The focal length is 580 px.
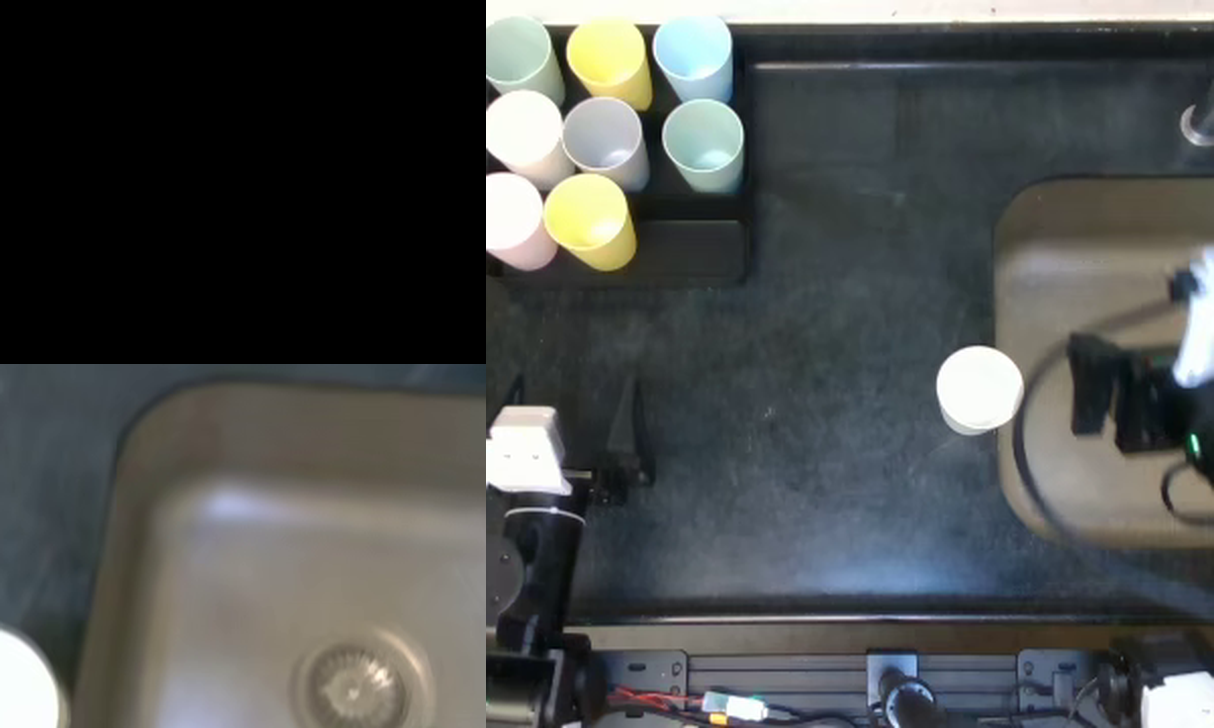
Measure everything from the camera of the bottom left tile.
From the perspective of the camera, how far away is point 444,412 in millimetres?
420

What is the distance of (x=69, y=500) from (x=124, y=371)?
101mm

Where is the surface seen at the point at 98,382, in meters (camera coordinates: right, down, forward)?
(-0.099, -0.113, 0.389)

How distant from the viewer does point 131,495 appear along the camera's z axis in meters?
0.385

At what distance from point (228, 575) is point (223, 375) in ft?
0.447

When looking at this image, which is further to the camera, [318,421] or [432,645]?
[318,421]

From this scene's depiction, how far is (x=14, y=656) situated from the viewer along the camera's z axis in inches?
9.60

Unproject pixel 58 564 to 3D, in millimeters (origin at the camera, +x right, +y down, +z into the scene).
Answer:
(-114, 12, 348)

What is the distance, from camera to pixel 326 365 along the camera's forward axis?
411 mm

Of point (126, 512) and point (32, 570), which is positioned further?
point (126, 512)

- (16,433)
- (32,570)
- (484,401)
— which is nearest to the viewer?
(32,570)

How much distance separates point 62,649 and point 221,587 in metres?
0.109

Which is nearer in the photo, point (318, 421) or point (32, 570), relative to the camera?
point (32, 570)

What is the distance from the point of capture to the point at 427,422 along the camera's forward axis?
42.5 cm

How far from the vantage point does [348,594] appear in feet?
1.257

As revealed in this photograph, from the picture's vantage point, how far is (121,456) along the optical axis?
37.9 centimetres

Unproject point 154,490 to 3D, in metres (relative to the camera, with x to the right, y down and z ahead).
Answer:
(-0.064, -0.040, 0.415)

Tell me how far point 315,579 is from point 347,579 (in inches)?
0.77

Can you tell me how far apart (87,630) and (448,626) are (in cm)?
21.8

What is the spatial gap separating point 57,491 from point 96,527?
0.036 meters

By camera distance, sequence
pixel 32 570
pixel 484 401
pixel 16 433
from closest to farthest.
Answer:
pixel 32 570 < pixel 16 433 < pixel 484 401

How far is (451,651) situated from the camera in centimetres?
37.9

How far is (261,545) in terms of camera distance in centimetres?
39.1
